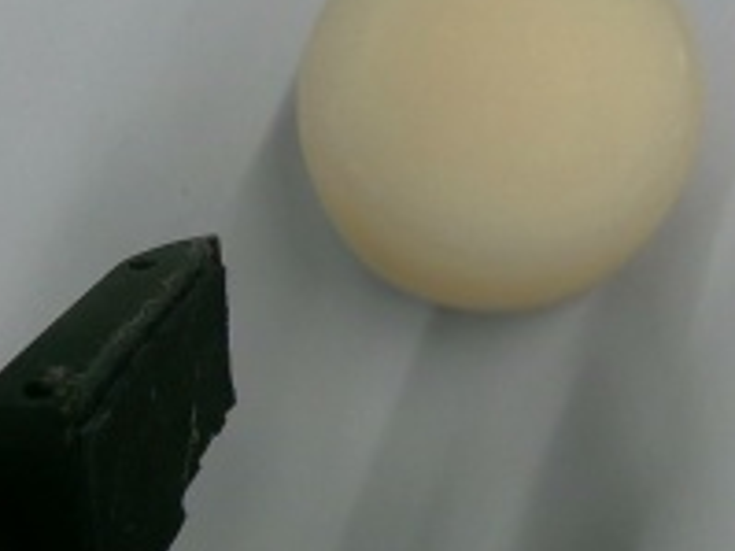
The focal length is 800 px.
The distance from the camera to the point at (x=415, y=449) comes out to 15 cm.
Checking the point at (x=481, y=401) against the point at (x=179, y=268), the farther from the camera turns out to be the point at (x=481, y=401).
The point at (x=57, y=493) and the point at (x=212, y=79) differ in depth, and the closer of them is the point at (x=57, y=493).
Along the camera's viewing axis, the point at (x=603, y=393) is 14 cm out.
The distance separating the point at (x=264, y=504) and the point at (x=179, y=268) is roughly 7 cm.
